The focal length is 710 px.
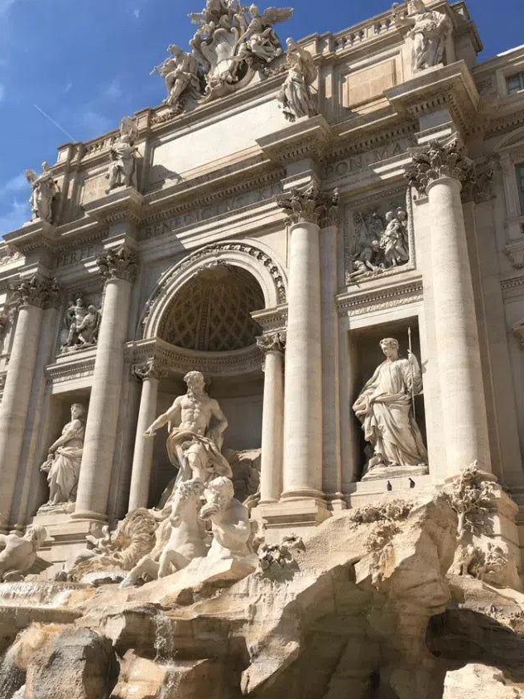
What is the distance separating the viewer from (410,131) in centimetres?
1821

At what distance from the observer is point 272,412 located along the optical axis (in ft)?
57.5

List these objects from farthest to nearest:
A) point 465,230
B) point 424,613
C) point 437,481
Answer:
point 465,230 → point 437,481 → point 424,613

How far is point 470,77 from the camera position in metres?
17.5

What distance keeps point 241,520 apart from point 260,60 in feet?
53.2

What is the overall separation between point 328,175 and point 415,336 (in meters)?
5.38

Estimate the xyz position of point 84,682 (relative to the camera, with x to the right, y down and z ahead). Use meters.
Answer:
(-1.95, 3.67, 7.82)

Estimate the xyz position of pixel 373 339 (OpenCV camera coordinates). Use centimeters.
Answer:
(279, -26, 1778)

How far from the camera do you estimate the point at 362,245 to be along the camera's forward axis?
18.3 metres

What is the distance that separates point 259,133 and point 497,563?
46.3 ft

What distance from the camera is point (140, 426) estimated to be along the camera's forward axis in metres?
19.5

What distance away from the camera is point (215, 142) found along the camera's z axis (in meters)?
22.3

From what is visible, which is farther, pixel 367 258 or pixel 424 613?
pixel 367 258

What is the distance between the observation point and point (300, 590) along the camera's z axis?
8.79 metres

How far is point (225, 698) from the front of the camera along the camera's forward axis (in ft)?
28.4

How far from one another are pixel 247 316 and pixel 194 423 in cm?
480

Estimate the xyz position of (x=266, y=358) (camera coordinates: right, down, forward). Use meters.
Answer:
(0.11, 0.23, 18.48)

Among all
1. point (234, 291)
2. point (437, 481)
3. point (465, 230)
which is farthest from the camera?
point (234, 291)

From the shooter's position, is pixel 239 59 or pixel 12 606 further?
pixel 239 59

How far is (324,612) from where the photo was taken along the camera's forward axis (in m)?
9.11

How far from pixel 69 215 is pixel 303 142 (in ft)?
31.2

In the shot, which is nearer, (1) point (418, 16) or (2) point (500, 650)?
(2) point (500, 650)

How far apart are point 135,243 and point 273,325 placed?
6.21m
